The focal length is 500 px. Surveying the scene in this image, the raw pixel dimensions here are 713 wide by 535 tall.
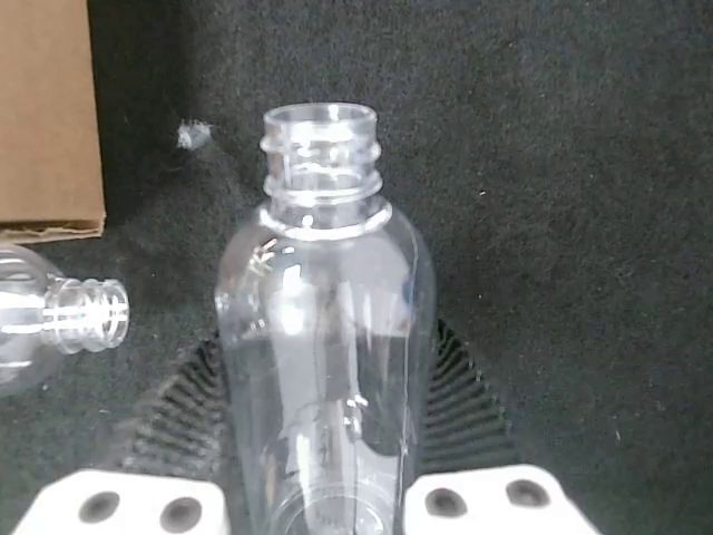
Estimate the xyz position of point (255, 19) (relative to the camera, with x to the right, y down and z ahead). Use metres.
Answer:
(-0.028, -0.071, 0.149)

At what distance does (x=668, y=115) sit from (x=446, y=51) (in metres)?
0.07

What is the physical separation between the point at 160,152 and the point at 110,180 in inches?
0.68

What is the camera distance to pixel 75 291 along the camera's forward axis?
132 mm

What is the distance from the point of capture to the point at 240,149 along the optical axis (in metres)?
0.15

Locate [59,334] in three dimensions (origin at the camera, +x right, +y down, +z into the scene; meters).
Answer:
(-0.072, 0.018, 0.126)

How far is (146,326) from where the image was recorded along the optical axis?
0.511 ft

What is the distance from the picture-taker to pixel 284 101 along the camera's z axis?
0.490ft

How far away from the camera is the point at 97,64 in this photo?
152 millimetres

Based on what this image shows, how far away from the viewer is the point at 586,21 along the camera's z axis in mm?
145

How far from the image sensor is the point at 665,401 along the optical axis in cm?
15.1

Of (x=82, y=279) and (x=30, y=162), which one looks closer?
(x=30, y=162)

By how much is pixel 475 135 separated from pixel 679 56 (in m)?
0.06

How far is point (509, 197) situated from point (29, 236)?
0.415ft

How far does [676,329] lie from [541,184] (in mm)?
58

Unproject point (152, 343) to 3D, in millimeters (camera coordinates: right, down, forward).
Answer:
(-61, 25, 156)

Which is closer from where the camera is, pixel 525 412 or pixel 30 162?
pixel 30 162

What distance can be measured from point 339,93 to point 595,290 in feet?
0.31

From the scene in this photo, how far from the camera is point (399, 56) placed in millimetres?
148

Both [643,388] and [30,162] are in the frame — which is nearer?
[30,162]

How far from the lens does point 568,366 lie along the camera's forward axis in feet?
0.50
